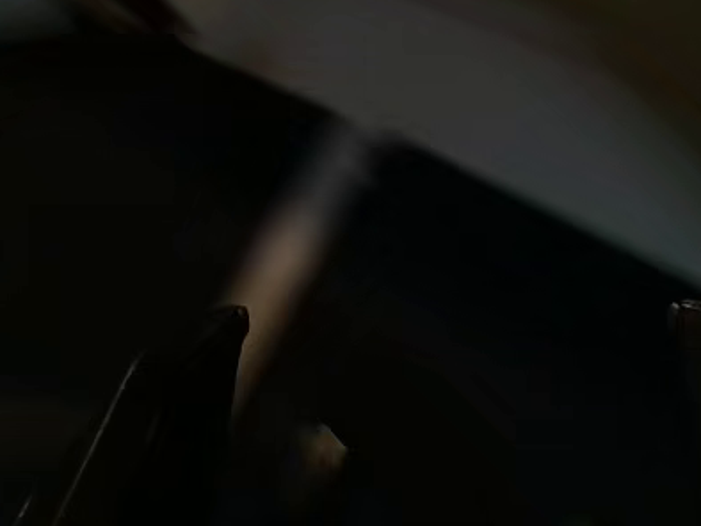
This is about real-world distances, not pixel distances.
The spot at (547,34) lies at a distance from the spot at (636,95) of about 13.0 cm.
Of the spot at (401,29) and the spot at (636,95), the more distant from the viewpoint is the spot at (401,29).
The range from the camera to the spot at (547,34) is 82.6 cm.
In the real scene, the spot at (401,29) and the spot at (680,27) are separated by 33.4 cm, point to point.
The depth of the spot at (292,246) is 86.1 cm.
